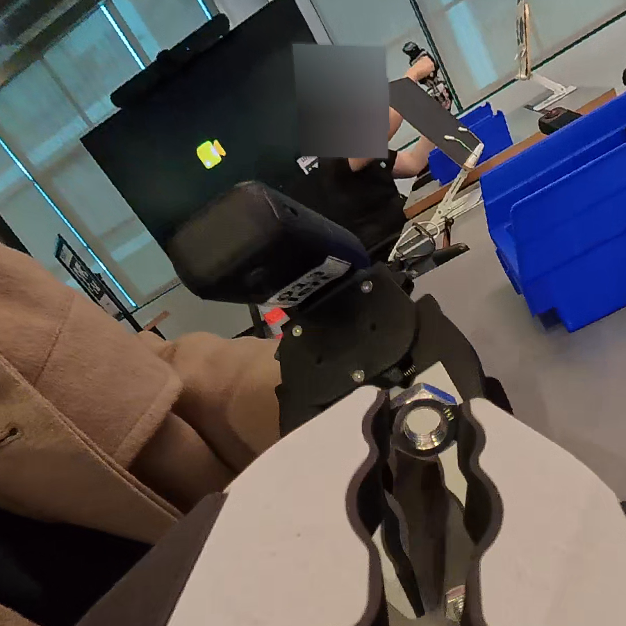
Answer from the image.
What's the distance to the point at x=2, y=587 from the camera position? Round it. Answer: 27 cm
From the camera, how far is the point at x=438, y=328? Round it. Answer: 24 cm
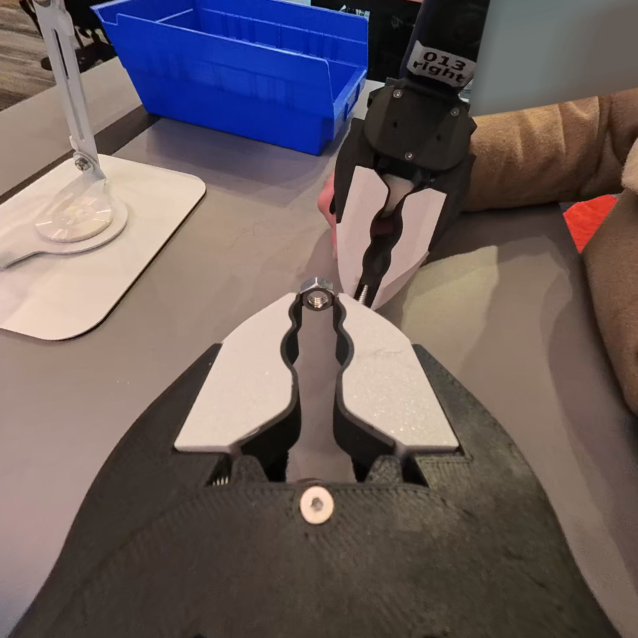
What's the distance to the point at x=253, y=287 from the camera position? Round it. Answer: 24 cm
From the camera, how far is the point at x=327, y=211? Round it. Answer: 23 cm
